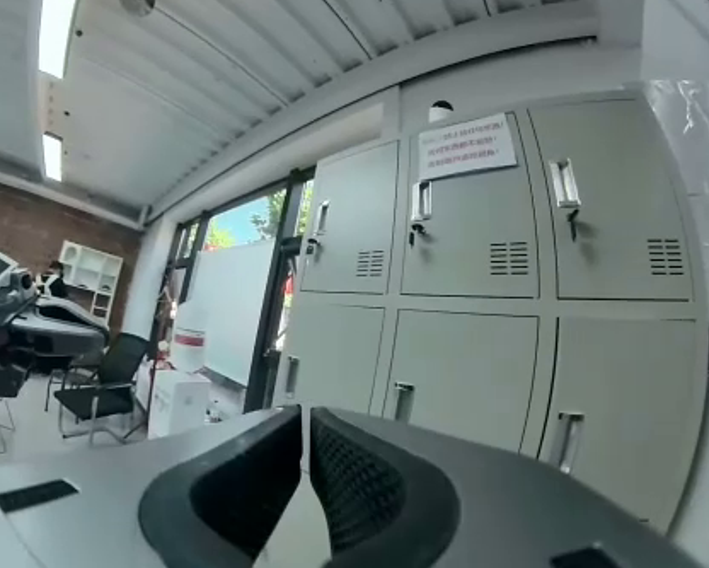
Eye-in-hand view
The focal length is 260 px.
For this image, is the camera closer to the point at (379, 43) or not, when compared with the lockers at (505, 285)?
No.
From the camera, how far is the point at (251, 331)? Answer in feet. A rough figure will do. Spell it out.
Seven feet.
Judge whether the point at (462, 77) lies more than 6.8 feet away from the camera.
No.
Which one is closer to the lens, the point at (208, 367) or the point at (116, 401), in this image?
The point at (116, 401).
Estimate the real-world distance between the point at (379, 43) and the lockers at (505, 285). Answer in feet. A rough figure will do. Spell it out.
Six feet.
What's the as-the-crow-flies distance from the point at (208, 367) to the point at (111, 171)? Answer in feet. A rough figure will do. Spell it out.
Ten feet.
